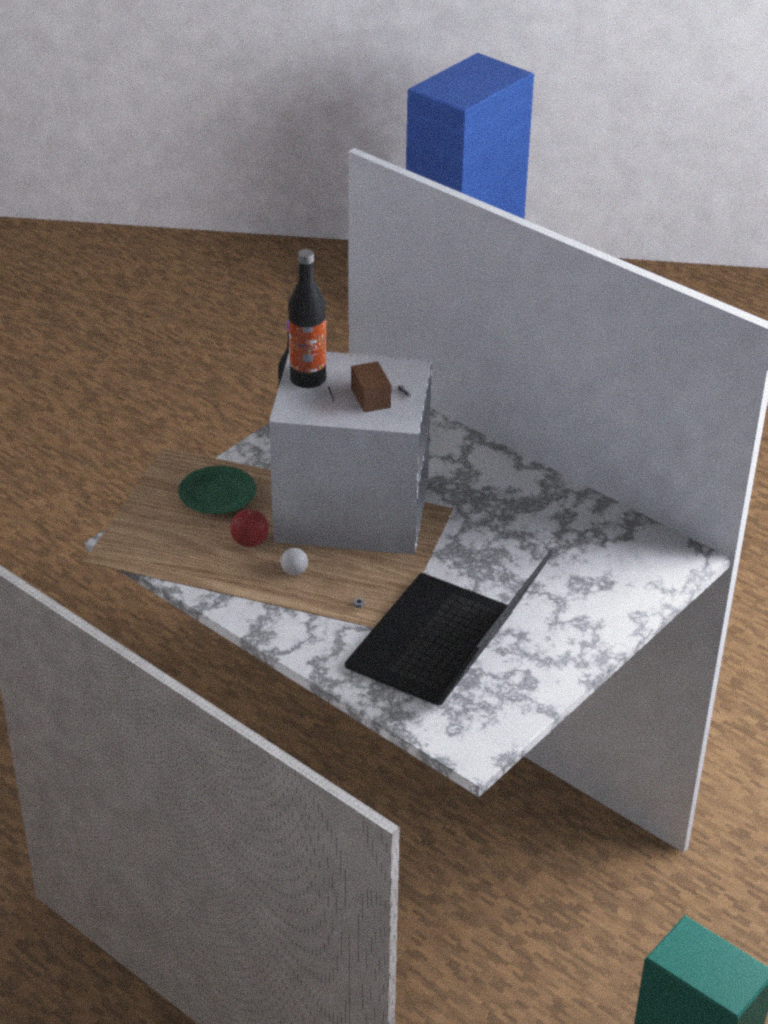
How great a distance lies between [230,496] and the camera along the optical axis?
13.106 ft

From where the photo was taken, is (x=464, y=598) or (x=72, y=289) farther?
(x=72, y=289)

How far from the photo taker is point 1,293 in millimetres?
6382

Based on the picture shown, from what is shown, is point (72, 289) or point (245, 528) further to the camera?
point (72, 289)

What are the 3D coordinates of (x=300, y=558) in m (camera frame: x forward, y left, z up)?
(3.766, 0.173, -0.096)

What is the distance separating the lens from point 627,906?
170.15 inches

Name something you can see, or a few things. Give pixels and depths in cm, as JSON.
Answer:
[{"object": "bottle", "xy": [307, 327], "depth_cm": 367.9}, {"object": "laptop", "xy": [432, 636], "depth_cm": 364.0}]

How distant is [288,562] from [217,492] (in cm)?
33.0

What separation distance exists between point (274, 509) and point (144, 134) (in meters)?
3.071

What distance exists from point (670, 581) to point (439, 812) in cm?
106.2

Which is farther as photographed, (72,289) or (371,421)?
(72,289)

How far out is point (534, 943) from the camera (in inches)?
166.73

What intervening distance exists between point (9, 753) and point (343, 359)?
1531 millimetres

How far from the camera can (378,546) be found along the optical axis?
3.853 metres

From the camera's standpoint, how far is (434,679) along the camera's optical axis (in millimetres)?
3545

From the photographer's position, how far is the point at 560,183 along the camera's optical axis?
253.93 inches

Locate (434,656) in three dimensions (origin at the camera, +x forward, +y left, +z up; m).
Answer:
(3.595, -0.100, -0.285)

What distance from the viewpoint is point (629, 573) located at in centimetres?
381.9
